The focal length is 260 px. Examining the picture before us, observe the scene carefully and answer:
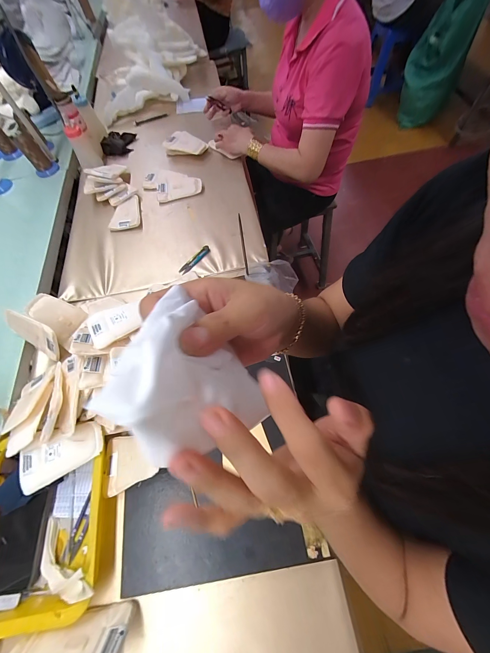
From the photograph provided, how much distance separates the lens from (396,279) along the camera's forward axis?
0.24m

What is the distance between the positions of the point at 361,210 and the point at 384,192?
221mm

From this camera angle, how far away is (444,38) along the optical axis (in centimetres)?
163.1

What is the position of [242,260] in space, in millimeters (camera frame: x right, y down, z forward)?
(-6, -159, 632)

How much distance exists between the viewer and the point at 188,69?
42.67 inches

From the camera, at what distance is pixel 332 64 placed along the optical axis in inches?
22.94

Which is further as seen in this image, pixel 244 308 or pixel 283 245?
pixel 283 245

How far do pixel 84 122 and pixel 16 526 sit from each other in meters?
1.08

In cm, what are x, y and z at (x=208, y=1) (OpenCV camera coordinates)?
(-19.1, -170.2, 136.5)

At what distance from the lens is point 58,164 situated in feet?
2.75

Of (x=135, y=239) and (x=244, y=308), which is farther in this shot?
(x=135, y=239)

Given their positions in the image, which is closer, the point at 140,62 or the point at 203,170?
the point at 203,170

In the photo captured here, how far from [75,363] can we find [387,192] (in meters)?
2.07

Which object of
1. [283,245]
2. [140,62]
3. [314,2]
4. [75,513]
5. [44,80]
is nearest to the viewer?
[75,513]

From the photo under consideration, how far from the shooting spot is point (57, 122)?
92.6 cm

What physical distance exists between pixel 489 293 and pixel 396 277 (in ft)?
0.60

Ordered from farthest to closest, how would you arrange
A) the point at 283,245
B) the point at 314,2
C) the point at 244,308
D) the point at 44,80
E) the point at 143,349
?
the point at 283,245, the point at 44,80, the point at 314,2, the point at 244,308, the point at 143,349

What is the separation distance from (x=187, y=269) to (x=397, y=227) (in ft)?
1.61

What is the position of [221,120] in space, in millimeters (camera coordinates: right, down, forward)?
(-84, -731, 924)

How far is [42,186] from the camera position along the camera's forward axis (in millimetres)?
801

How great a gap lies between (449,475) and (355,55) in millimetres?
838

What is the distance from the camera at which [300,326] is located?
0.831ft

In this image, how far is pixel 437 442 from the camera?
0.20 m
